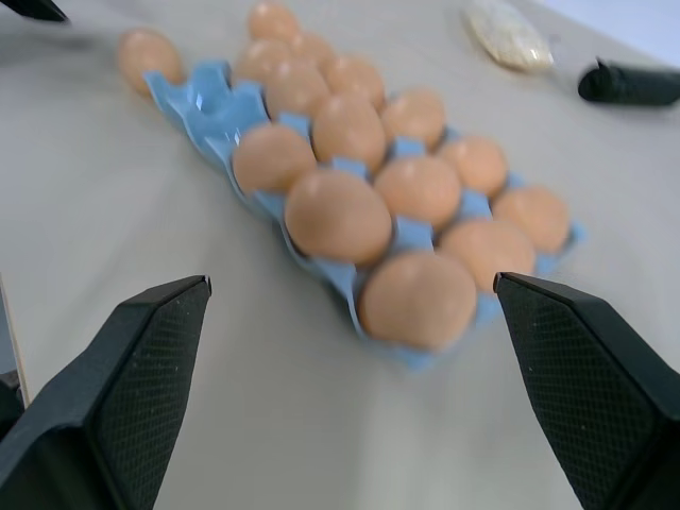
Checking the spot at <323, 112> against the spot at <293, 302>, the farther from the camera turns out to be the spot at <323, 112>.
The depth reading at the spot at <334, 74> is 10.9 inches.
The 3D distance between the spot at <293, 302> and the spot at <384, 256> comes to 1.9 inches.
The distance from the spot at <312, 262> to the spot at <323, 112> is 3.8 inches.
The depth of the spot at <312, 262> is 7.1 inches.
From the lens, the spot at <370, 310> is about 6.6 inches away.
